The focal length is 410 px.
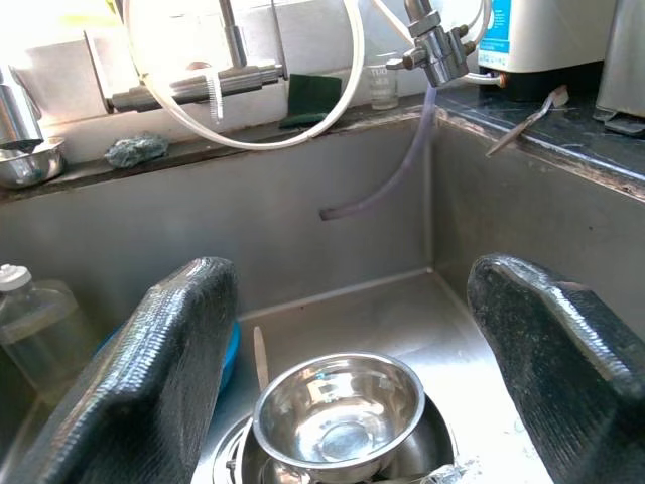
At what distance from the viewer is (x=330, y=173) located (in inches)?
18.66

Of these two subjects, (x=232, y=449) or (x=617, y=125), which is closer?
(x=617, y=125)

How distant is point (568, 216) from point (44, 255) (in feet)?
1.682

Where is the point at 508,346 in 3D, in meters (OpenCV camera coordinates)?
(0.039, 0.023, 0.085)

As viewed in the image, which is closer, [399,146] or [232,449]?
[232,449]

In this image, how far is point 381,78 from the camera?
46.5cm

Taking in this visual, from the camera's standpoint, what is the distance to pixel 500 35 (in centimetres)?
40.6

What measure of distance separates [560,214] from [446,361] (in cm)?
20.2

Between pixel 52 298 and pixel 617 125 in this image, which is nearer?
pixel 617 125

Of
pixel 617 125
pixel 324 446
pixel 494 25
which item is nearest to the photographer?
pixel 617 125

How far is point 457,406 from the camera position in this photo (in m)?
0.371

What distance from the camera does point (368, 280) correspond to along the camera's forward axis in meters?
0.548

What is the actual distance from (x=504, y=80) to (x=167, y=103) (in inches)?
13.70

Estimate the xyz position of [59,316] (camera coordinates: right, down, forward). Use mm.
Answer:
(-290, 83, 434)

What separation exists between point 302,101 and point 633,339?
18.25 inches

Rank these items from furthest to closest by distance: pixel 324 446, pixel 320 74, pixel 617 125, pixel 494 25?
pixel 320 74 > pixel 494 25 > pixel 324 446 > pixel 617 125

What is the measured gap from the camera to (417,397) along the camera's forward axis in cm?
33.5

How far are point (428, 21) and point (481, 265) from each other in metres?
0.272

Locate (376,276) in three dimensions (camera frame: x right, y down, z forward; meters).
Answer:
(0.069, 0.050, 0.549)

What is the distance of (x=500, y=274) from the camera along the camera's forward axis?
0.085 meters

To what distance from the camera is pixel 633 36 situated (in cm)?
28.1

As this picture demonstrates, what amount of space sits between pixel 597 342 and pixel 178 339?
0.065 metres

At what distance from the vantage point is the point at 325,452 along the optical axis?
356 millimetres
